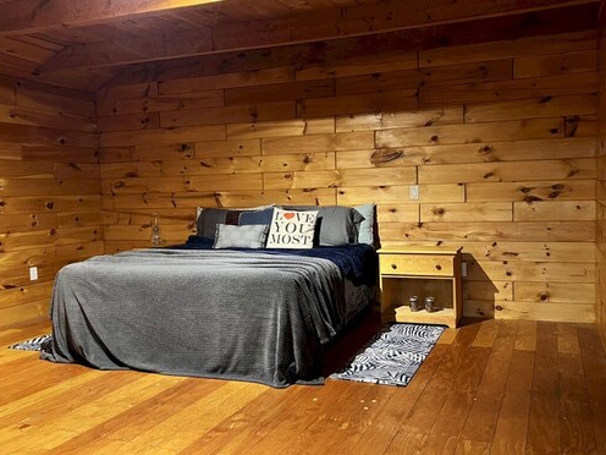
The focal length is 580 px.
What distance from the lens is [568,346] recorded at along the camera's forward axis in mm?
3654

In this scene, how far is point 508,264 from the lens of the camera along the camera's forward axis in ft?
14.5

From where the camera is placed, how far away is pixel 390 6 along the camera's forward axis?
3987 millimetres

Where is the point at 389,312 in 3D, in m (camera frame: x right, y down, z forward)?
(0.68, 0.67, 4.54)

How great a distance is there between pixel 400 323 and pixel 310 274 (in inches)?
54.6

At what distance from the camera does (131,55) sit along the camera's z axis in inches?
183

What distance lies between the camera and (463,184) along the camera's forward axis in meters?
4.50

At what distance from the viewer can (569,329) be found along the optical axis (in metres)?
4.08

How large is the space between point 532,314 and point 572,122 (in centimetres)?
146

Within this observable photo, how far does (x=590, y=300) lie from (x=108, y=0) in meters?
3.85

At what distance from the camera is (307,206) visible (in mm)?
4907

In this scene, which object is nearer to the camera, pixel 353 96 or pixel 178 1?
pixel 178 1

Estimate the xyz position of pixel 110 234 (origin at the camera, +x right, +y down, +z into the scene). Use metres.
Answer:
(-1.90, 0.07, 5.76)

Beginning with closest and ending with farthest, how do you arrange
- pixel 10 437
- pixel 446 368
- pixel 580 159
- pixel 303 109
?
pixel 10 437
pixel 446 368
pixel 580 159
pixel 303 109

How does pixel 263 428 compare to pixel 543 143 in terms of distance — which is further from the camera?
pixel 543 143

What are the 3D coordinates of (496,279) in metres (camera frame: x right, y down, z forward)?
(1.51, 0.40, 4.47)

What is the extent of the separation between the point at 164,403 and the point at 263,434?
0.67 meters

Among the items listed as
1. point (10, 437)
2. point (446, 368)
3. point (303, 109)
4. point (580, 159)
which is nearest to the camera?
point (10, 437)

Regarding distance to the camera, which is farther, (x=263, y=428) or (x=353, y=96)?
(x=353, y=96)

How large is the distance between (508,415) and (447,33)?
118 inches

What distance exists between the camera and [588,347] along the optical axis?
142 inches

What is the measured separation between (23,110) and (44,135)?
28 centimetres

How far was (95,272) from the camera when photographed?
3534mm
